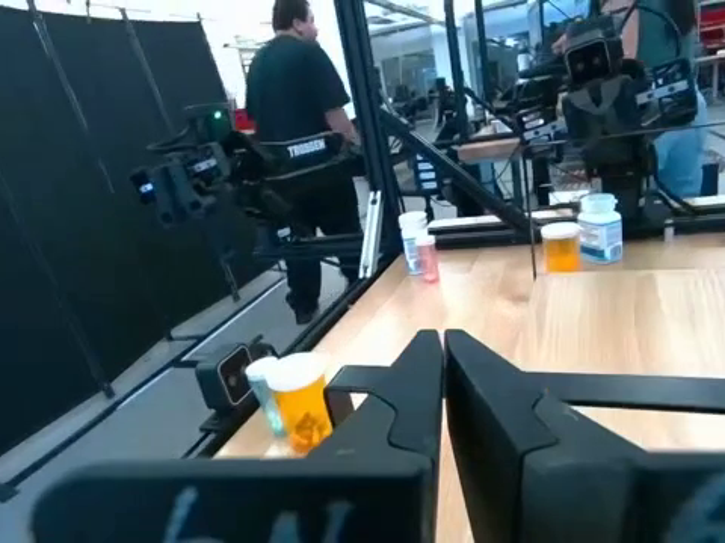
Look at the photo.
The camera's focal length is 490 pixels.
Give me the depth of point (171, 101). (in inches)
81 inches

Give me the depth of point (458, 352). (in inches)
4 inches

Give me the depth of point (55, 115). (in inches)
65 inches

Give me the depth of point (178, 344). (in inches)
77 inches

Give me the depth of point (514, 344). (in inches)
18 inches

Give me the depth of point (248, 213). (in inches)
33 inches

